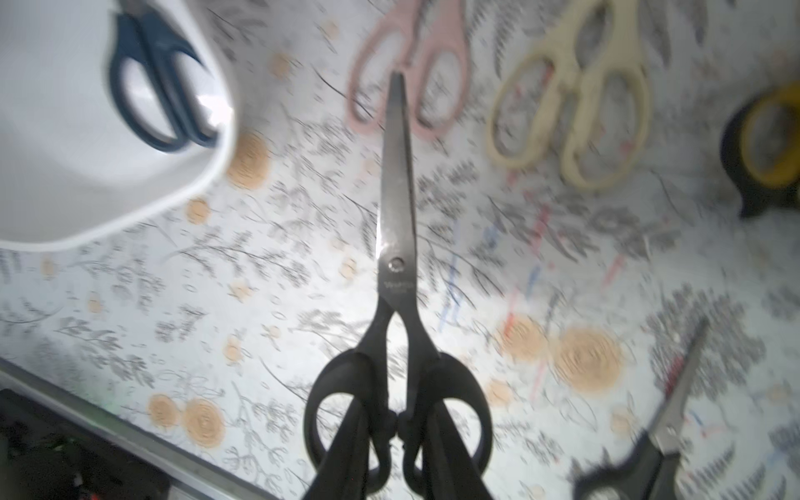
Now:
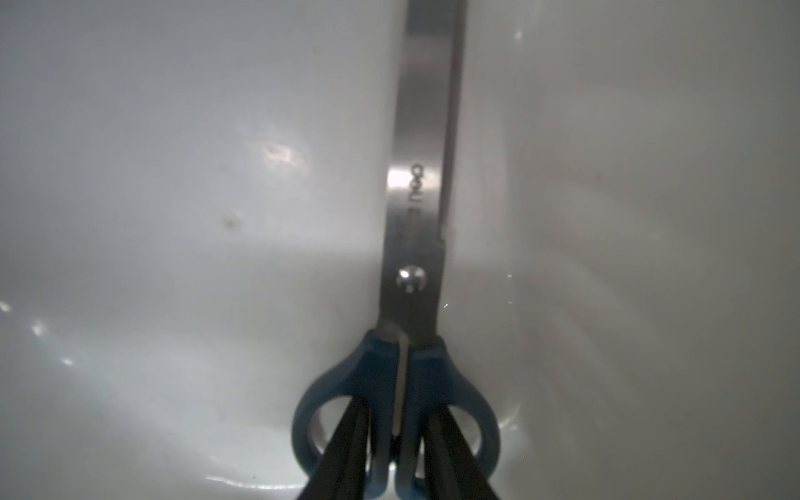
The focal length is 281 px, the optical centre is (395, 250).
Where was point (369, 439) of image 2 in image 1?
on the gripper
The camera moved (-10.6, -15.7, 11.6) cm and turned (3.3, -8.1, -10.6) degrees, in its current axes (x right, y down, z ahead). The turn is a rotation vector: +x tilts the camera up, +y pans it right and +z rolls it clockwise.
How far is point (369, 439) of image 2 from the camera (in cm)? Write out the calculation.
Match in image 1: it moves with the camera, so can't triangulate
Depth ≈ 8.4 cm
